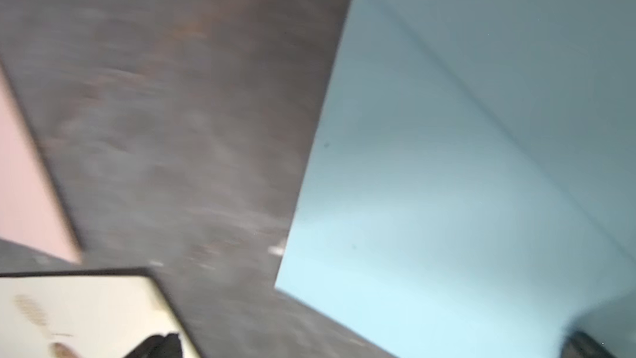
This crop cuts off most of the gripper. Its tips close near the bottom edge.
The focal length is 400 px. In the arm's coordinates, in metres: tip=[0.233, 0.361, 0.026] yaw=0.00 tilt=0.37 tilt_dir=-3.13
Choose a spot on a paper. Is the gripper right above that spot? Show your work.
Paper: at (586, 156)
Where the gripper would land: (397, 295)
Gap right in the image ≈ 0.036 m
Gap up in the image ≈ 0.050 m
Image right, in the arm's axes = (cos(yaw), sin(yaw)) = (cos(0.00), sin(0.00)) = (1.000, 0.000)
Image up, in the arm's axes = (-sin(yaw), cos(yaw)) = (0.000, 1.000)
Move = gap right × image right + gap up × image up = 0.036 × (1.000, 0.000) + 0.050 × (0.000, 1.000) = (0.036, 0.050) m
Goal = tip + move = (0.233, 0.361) + (0.036, 0.050) = (0.269, 0.411) m
Distance to move = √(0.036² + 0.050²) = 0.062 m
Lined up (within 0.02 m)? 0.062 ≥ 0.02, so no
